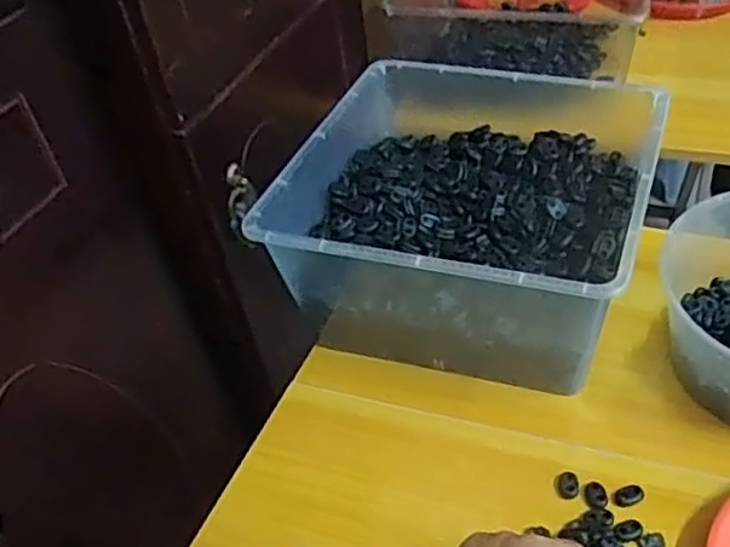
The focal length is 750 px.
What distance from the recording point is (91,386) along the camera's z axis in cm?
73.7

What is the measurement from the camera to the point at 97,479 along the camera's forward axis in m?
0.750

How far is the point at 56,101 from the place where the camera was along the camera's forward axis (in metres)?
0.644

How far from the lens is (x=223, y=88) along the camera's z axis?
27.89 inches

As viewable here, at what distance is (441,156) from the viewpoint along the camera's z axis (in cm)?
77.5

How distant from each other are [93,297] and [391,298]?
0.293m

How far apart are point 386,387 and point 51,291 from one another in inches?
11.80

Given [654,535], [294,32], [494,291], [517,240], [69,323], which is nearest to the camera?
[654,535]

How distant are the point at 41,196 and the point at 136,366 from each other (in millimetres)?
255

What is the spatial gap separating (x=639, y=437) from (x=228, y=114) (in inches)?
18.57

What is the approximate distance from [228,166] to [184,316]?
0.167m

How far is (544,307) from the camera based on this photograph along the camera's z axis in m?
0.576

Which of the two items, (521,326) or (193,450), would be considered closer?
(521,326)

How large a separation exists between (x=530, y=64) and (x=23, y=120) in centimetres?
67.0

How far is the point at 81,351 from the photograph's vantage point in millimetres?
744

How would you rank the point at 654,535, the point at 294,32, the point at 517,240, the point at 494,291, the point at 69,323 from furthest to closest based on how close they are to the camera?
the point at 294,32 → the point at 69,323 → the point at 517,240 → the point at 494,291 → the point at 654,535

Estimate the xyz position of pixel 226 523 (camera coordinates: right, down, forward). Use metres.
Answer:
(-0.100, 0.185, 0.561)

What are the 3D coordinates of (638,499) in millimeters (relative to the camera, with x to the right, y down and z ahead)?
(204, 168, 528)

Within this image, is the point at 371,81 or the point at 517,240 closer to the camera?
the point at 517,240

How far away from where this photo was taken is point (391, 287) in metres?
0.616

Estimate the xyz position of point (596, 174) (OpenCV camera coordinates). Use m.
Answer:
(0.221, -0.094, 0.702)

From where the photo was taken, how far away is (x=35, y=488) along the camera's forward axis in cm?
69.5

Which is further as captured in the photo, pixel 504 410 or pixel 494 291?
pixel 504 410
